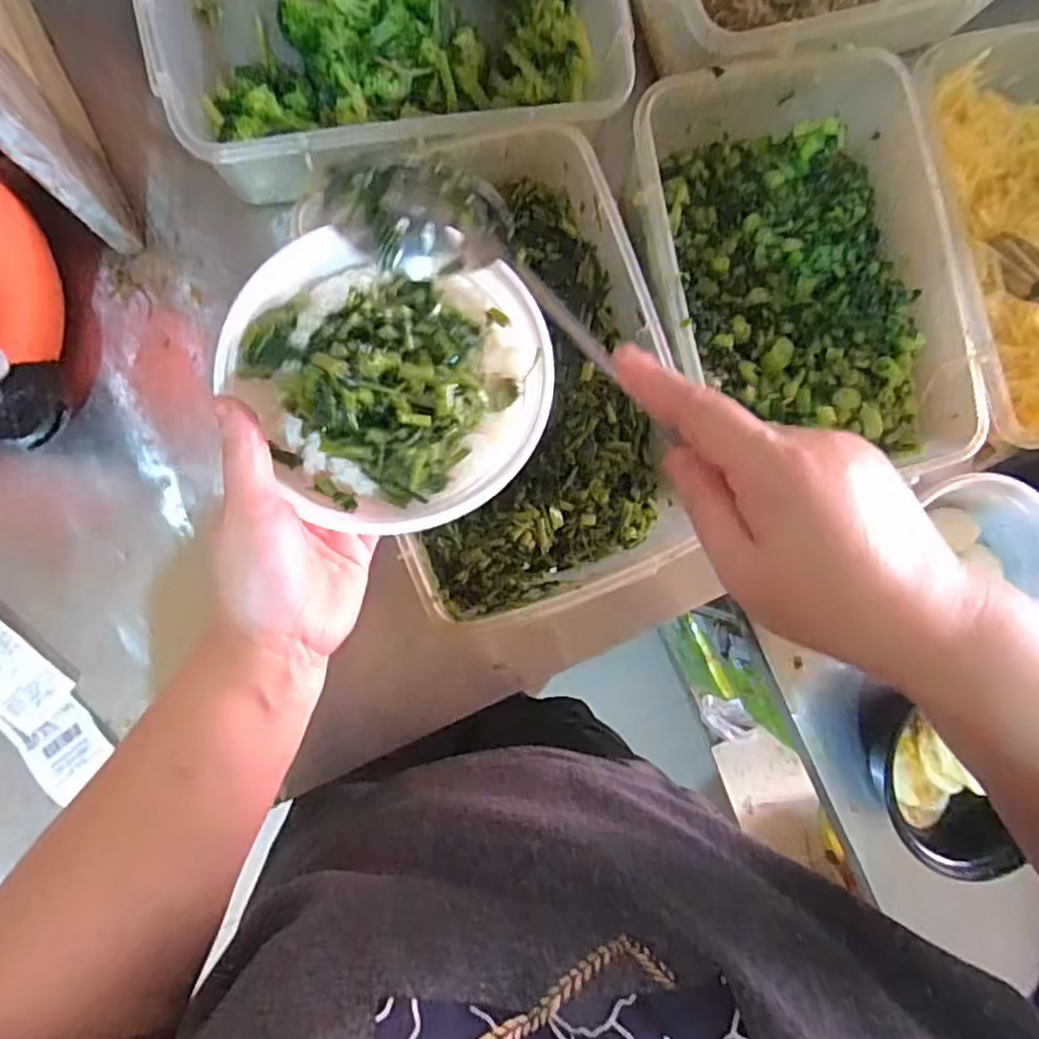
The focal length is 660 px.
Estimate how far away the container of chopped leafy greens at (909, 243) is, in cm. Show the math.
Endpoints: (812, 55), (912, 483)
Physical size ~ 34.2 cm
Size in the image = sqrt((912 - 812)**2 + (483 - 55)**2) = 440 px
Depth = focal length * physical size / size in the image = 660 * 34.2 / 440 = 51.3 cm
